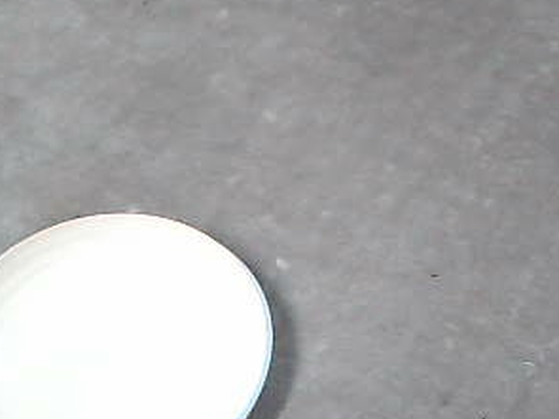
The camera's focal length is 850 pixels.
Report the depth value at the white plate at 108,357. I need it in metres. ~0.529 metres.
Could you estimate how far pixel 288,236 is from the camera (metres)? ~0.595 metres.
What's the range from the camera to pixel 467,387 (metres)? ~0.504 metres.
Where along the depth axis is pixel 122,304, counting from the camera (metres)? ~0.555 metres.
